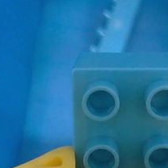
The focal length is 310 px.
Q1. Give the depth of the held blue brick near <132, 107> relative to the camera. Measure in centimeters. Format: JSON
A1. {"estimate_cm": 8.1}

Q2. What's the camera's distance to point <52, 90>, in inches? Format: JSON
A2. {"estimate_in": 10.6}

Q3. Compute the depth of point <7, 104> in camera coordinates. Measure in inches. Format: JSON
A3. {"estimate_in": 8.5}

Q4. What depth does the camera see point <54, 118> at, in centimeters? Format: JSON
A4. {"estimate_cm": 26.4}

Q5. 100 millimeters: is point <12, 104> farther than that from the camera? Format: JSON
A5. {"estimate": true}

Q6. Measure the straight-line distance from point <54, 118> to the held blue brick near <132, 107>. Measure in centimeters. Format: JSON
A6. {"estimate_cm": 18.9}

